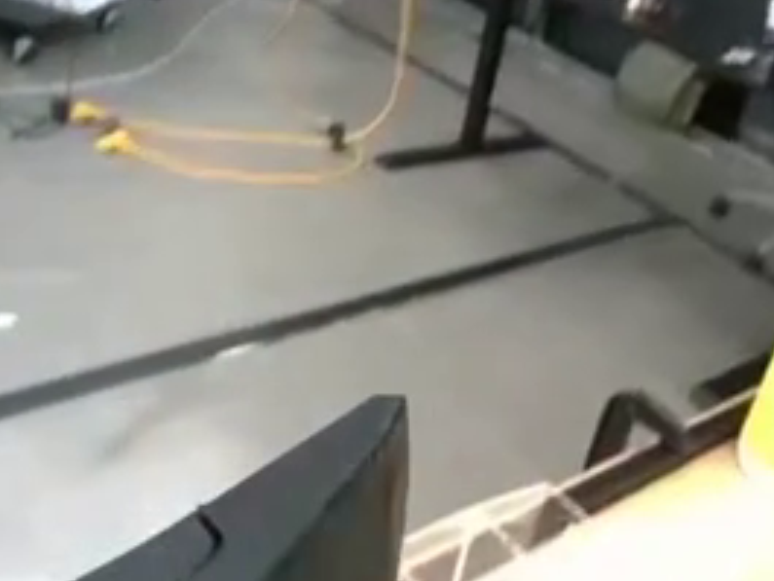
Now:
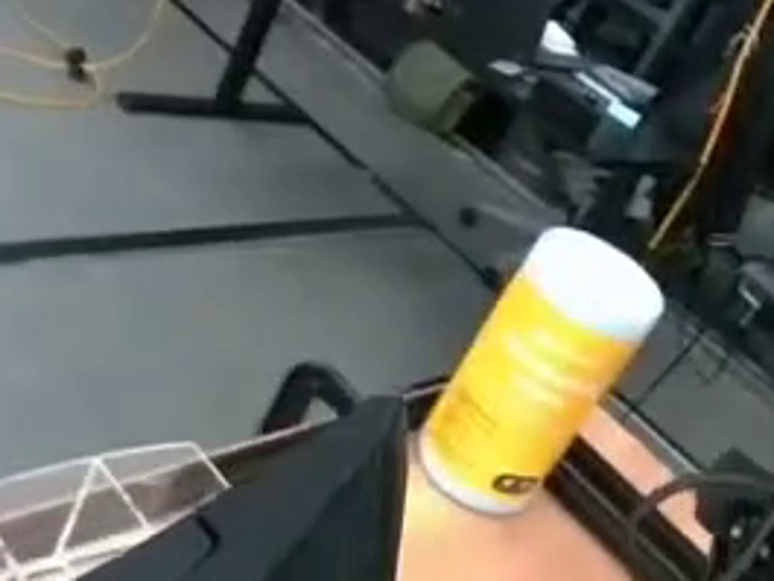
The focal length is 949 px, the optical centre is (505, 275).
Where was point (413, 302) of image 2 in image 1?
[681, 302]
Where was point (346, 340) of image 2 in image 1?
[624, 350]
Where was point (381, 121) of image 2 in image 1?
[616, 128]
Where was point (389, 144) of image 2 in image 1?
[629, 150]
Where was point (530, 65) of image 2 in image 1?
[761, 47]
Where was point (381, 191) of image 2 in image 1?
[629, 197]
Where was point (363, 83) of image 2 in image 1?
[593, 94]
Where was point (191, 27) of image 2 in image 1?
[428, 80]
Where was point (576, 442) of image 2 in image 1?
out of view
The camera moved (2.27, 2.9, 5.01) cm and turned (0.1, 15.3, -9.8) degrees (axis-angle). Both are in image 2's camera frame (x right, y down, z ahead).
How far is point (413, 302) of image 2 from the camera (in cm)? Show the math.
Same point in image 1: (681, 302)
Lens distortion: small
Without the rotation = (681, 302) rotated by (-0.1, -15.3, 9.8) degrees = (419, 311)
Shift in y = 311 - 302 = 9 px, too small to triangulate
Estimated depth: about 281.3 cm
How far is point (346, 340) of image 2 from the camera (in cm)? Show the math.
Same point in image 1: (624, 350)
Lens distortion: small
Without the rotation = (624, 350) rotated by (-0.1, -15.3, 9.8) degrees = (355, 349)
Shift in x = 355 - 346 = 9 px, too small to triangulate
Estimated depth: about 246.4 cm
